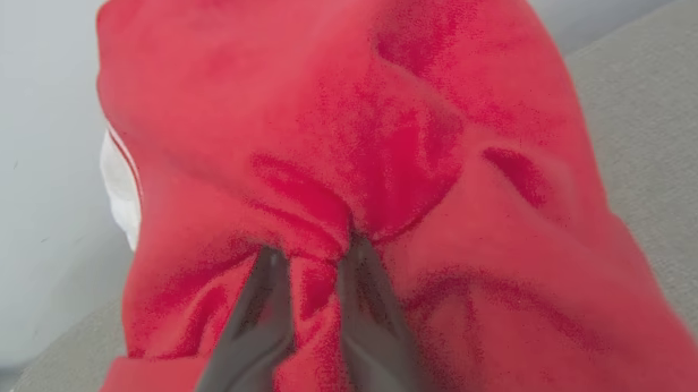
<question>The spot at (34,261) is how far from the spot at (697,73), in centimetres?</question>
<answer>68.0 centimeters</answer>
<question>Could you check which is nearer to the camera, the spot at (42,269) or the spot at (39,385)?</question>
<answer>the spot at (39,385)</answer>
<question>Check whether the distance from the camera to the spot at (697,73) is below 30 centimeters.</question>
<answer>no</answer>
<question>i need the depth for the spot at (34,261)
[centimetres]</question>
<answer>62.9 centimeters</answer>
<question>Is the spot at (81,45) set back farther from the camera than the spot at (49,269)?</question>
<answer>no</answer>
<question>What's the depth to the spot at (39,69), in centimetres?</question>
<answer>44.9 centimeters</answer>
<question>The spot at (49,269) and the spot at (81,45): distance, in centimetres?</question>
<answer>32.2 centimeters</answer>
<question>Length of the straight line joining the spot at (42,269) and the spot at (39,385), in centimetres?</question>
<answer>24.4 centimeters</answer>
